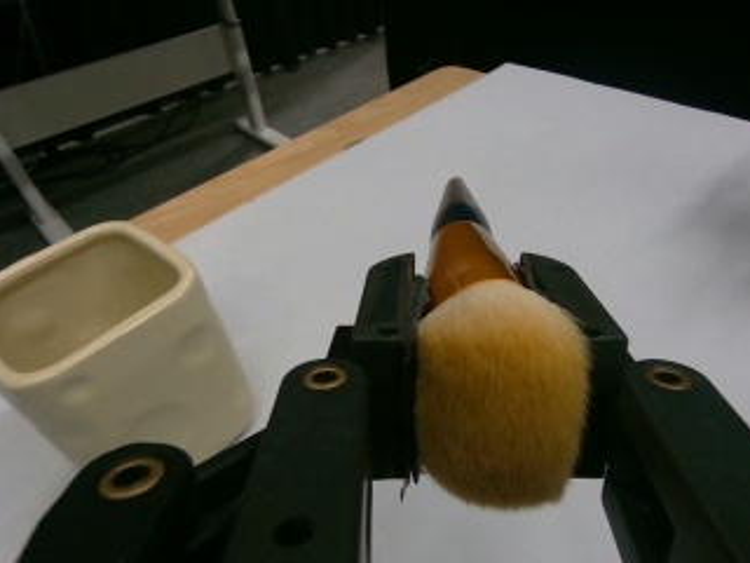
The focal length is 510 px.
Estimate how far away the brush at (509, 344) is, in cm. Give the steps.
Real size ≈ 2.6 cm
Opposite edges: (417, 341), (588, 348)
Apparent size = √((588 - 417)² + (348 - 341)²) = 171 px
Distance = focal length × real size / apparent size = 510 × 2.6 / 171 = 7.8 cm
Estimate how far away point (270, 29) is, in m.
2.080
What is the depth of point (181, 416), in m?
0.226
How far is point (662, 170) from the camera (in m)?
0.454
